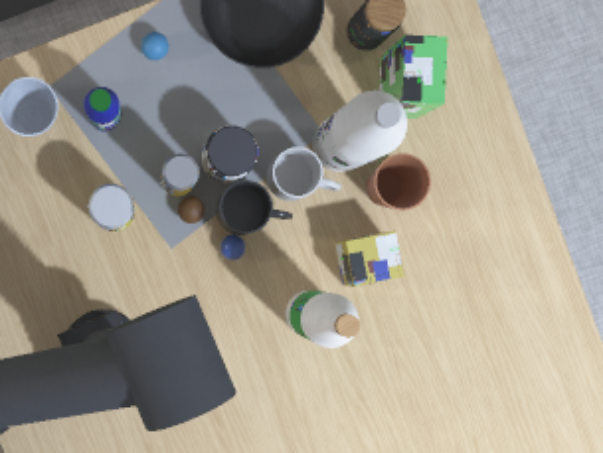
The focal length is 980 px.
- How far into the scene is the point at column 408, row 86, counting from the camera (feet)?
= 4.8
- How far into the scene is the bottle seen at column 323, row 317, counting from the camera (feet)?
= 4.4
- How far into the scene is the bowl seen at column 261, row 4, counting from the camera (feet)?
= 5.1
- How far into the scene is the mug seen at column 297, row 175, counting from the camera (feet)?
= 5.1
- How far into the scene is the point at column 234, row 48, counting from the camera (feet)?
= 5.1
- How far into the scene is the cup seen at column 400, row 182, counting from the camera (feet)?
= 5.2
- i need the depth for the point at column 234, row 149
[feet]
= 4.7
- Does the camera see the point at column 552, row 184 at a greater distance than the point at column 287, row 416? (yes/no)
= yes
